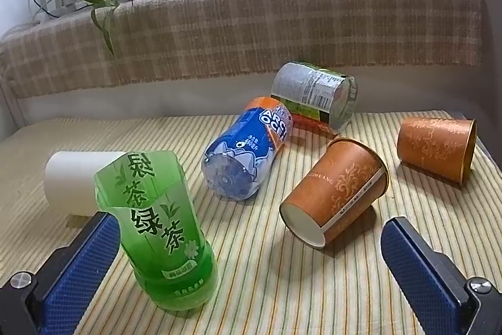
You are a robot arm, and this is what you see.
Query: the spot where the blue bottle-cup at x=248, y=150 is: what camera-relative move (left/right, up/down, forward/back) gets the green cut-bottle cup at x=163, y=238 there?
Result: 52 mm to the right, 42 mm up, 133 mm forward
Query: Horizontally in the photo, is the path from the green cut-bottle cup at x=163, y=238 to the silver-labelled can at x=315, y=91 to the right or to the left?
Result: right
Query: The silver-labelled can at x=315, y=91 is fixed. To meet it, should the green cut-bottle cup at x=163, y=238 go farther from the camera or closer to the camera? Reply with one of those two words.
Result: farther
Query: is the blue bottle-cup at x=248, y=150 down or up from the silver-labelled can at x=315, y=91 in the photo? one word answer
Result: down
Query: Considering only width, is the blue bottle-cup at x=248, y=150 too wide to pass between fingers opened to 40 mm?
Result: yes
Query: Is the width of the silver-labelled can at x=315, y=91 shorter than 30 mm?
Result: no
